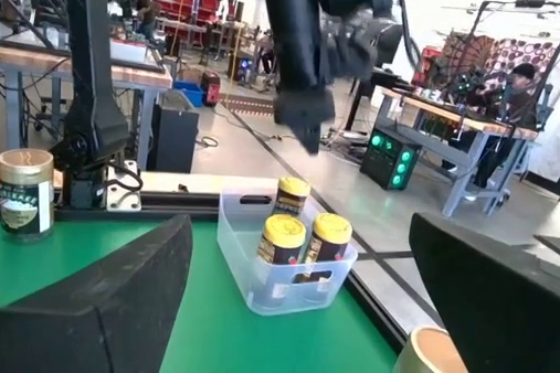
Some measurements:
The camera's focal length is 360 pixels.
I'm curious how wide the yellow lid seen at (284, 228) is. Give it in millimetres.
About 49 mm
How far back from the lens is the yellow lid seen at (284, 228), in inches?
About 16.4 in
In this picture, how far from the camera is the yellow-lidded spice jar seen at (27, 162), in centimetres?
About 43.9 cm
